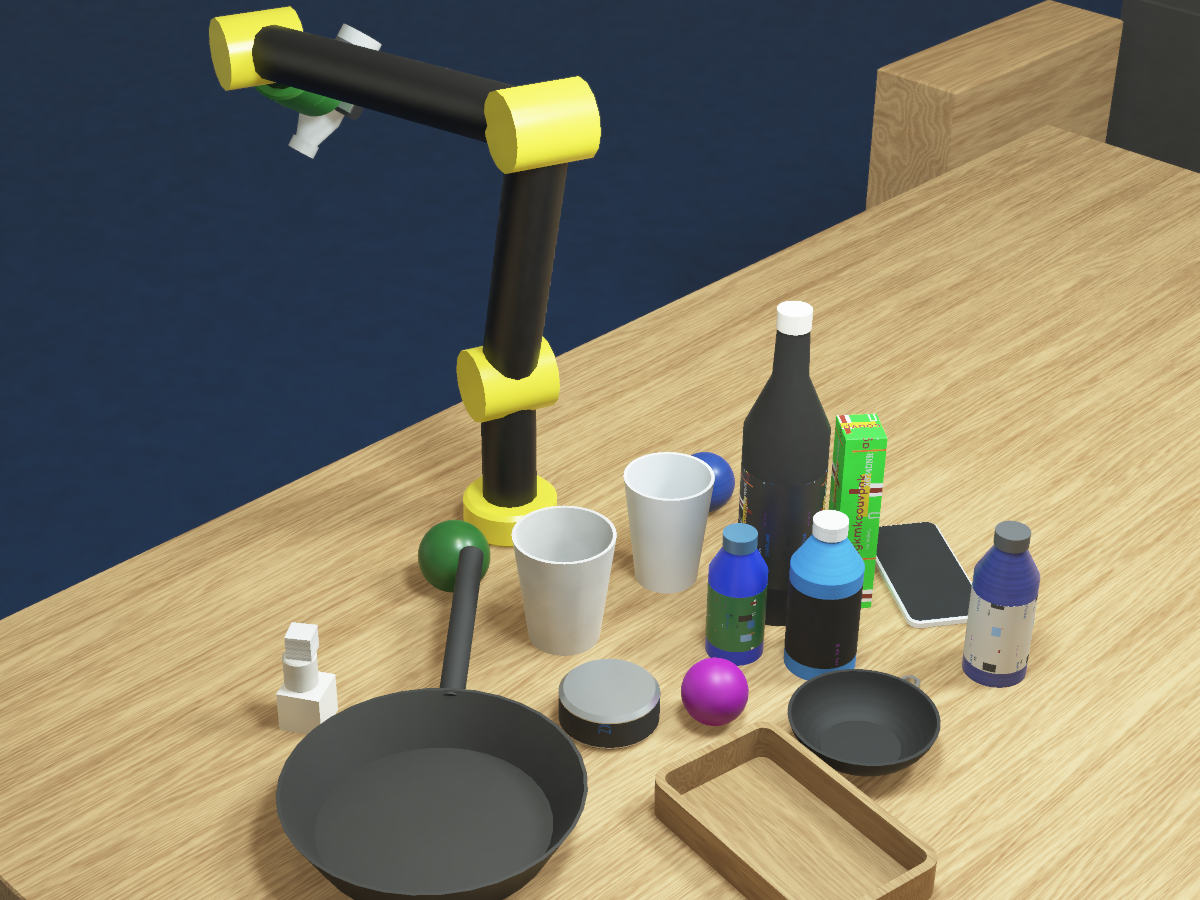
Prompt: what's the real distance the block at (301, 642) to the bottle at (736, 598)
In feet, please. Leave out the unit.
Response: 1.2

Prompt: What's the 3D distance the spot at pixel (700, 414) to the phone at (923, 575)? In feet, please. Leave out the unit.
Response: 1.2

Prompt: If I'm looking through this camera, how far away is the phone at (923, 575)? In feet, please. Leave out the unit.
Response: 6.0

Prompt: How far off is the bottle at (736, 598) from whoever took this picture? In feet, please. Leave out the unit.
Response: 5.6

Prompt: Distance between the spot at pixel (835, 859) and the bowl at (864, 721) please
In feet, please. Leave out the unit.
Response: 0.6

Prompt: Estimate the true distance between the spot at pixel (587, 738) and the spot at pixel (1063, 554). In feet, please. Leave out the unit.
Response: 1.8

